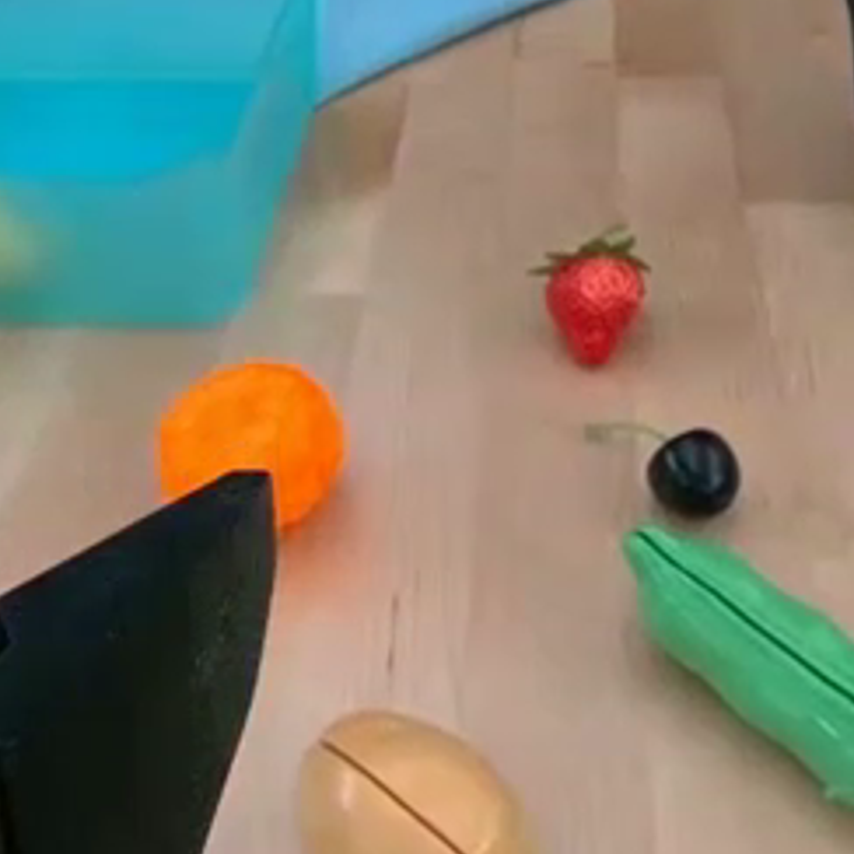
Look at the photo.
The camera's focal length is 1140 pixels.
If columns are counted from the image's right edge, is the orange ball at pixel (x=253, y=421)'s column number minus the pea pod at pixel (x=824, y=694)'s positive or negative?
positive
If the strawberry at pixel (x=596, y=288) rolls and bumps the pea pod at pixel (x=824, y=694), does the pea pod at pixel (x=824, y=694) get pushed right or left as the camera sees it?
right
